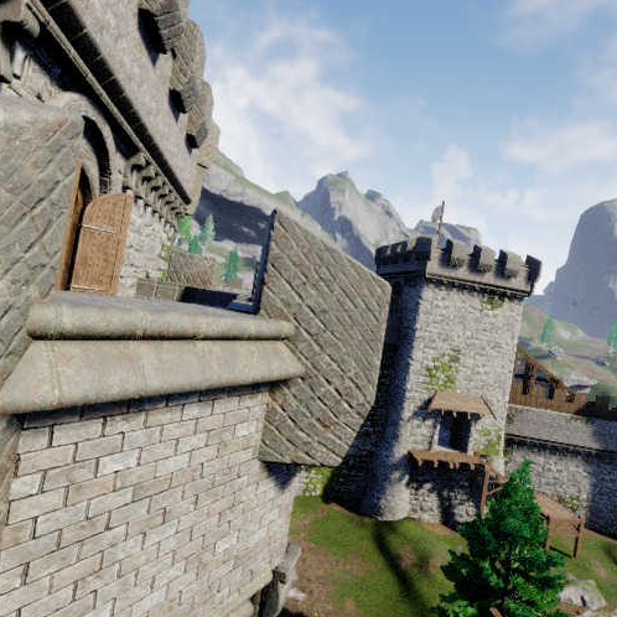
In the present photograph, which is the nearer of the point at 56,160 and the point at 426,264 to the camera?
the point at 56,160

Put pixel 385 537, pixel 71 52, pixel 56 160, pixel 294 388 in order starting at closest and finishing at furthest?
pixel 56 160
pixel 294 388
pixel 71 52
pixel 385 537

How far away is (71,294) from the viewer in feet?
9.33

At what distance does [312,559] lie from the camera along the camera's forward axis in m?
26.8

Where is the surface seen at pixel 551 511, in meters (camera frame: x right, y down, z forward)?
(19.91, 16.47, 31.37)

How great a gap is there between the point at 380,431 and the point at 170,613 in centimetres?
3366

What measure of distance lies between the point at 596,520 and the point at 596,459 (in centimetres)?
566

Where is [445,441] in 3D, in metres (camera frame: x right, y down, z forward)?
(12.45, 11.95, 35.20)

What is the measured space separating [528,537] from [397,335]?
20617 millimetres

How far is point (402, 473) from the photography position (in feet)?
104

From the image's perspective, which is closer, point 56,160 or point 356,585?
point 56,160

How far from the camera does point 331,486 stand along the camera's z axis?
34.4 m

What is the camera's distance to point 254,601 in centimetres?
414

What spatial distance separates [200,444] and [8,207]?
2.04m

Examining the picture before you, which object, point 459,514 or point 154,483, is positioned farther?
point 459,514

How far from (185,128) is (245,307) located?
1087 cm

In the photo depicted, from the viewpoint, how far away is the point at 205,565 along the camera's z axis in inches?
131

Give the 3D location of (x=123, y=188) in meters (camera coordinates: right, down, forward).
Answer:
(-4.21, -2.76, 9.41)

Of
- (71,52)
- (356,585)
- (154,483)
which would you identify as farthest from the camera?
(356,585)

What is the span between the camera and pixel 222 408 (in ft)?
10.5

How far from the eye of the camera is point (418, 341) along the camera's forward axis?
3171 centimetres

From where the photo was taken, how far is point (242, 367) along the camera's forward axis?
121 inches

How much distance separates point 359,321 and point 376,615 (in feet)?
85.3
